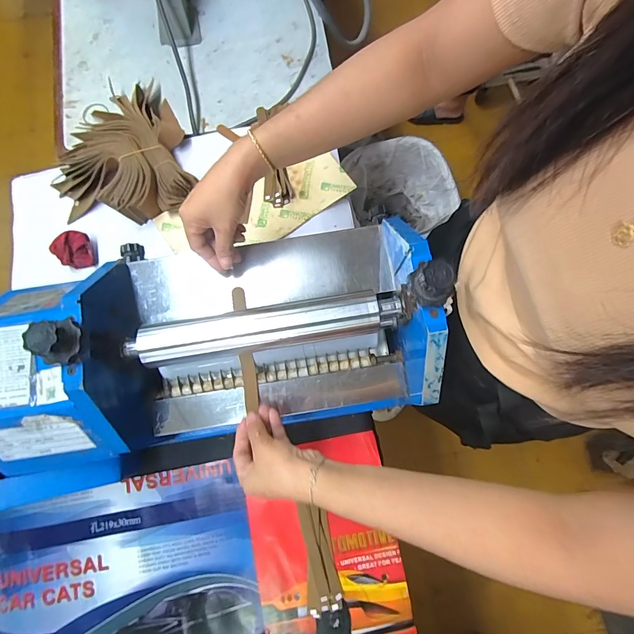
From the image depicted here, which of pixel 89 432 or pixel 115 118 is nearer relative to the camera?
pixel 89 432

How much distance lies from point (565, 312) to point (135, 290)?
0.445 meters

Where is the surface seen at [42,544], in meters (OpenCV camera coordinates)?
(-0.393, 0.326, 0.524)

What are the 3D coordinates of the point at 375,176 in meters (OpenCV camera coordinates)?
(0.195, -0.464, 1.210)

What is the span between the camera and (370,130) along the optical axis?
38.7cm

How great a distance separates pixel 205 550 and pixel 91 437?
25.5 cm

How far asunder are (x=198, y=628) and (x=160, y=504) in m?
0.168

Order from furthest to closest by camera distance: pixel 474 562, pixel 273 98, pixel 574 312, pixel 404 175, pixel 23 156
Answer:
pixel 23 156, pixel 404 175, pixel 273 98, pixel 474 562, pixel 574 312

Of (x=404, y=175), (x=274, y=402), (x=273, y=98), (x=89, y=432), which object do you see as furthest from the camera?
(x=404, y=175)

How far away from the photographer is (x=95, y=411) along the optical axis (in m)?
0.365

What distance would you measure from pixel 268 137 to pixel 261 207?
0.849 ft

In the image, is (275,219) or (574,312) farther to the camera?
(275,219)

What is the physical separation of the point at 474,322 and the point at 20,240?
727 millimetres

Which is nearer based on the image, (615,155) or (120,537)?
(615,155)

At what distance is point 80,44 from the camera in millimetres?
694

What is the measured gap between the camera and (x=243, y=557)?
0.515 meters

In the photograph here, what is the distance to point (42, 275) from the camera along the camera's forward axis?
0.617 metres

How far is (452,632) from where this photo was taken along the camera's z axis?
1114mm

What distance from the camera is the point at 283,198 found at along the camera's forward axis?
0.613 m

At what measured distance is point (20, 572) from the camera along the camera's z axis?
1.695 ft

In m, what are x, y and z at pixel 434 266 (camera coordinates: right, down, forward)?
(0.101, -0.044, 0.315)

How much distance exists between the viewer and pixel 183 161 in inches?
25.90

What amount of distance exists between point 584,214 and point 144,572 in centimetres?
64.8
